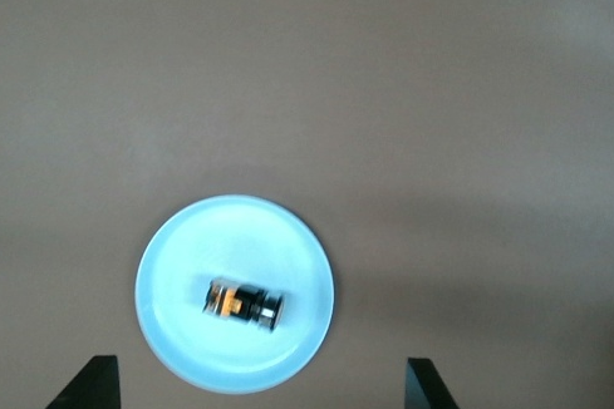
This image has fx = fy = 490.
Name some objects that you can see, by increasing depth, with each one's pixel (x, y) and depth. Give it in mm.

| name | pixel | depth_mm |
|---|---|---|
| black and orange battery | [225, 297] | 440 |
| light blue plate | [249, 239] | 466 |

